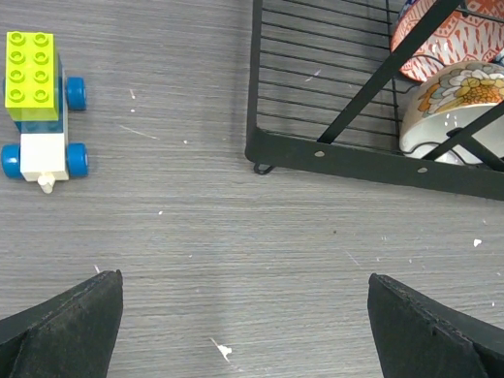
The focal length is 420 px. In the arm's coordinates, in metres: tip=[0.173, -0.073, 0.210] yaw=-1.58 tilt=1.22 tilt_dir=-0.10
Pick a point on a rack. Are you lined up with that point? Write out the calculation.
Rack: at (329, 89)
Going straight down, the gripper lands at: (188, 338)
Error right in the picture ≈ 0.133 m
Error up in the picture ≈ 0.253 m
Picture right, in the arm's axes = (cos(yaw), sin(yaw)) = (cos(-1.58), sin(-1.58)) = (-0.009, -1.000)
Picture up, in the arm's axes = (-sin(yaw), cos(yaw)) = (1.000, -0.009)
Move = error right × picture right + error up × picture up = 0.133 × (-0.009, -1.000) + 0.253 × (1.000, -0.009) = (0.252, -0.135) m
Target = tip + move = (0.173, -0.073) + (0.252, -0.135) = (0.425, -0.208) m
Distance to move = √(0.252² + (-0.135)²) = 0.286 m
Lined up (within 0.02 m)? 0.286 ≥ 0.02, so no
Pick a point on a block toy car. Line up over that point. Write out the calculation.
Block toy car: at (44, 159)
Going straight down, the gripper lands at: (188, 338)
Error right in the picture ≈ -0.120 m
Error up in the picture ≈ 0.129 m
Picture right, in the arm's axes = (cos(yaw), sin(yaw)) = (cos(-1.58), sin(-1.58)) = (-0.009, -1.000)
Picture up, in the arm's axes = (-sin(yaw), cos(yaw)) = (1.000, -0.009)
Move = error right × picture right + error up × picture up = -0.120 × (-0.009, -1.000) + 0.129 × (1.000, -0.009) = (0.130, 0.119) m
Target = tip + move = (0.173, -0.073) + (0.130, 0.119) = (0.303, 0.046) m
Distance to move = √(0.130² + 0.119²) = 0.176 m
Lined up before moving (within 0.02 m)? 0.176 ≥ 0.02, so no
